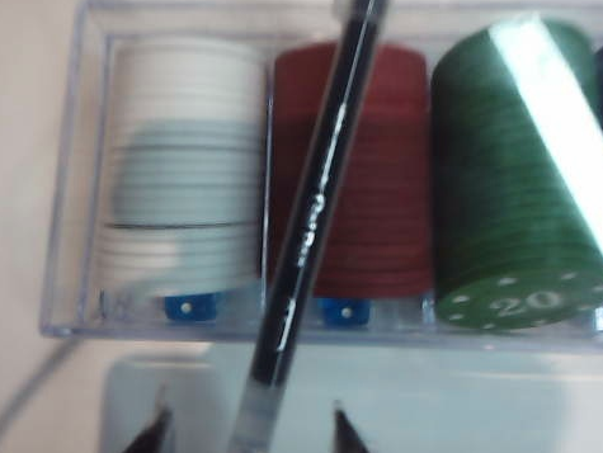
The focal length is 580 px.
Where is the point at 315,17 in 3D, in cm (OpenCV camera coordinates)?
(0.4, -6.3, 17.1)

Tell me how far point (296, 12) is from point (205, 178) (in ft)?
0.242

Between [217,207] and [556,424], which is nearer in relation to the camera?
[217,207]

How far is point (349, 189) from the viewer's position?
0.400ft

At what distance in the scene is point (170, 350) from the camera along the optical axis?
15.9cm

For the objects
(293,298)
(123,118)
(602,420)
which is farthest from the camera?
(602,420)

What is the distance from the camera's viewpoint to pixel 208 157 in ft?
0.416

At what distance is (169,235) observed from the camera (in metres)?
0.123

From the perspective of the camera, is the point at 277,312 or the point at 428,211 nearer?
the point at 277,312

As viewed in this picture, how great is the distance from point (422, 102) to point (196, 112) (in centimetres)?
5.1

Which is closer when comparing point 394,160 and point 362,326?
point 394,160

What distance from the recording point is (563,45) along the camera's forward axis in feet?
0.415

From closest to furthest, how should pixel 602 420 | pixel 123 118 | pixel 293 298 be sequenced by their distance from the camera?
1. pixel 293 298
2. pixel 123 118
3. pixel 602 420

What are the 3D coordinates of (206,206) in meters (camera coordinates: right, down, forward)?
(-0.021, -0.004, 0.125)

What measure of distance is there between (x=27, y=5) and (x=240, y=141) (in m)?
0.096

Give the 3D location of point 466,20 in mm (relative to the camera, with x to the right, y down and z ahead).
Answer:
(49, -61, 169)

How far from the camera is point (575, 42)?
12.8 cm

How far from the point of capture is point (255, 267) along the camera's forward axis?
0.438 ft

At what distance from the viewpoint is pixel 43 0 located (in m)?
0.176

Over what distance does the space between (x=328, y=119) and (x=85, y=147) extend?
0.087 m

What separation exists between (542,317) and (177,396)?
9.5 cm

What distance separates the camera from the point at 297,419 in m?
0.154
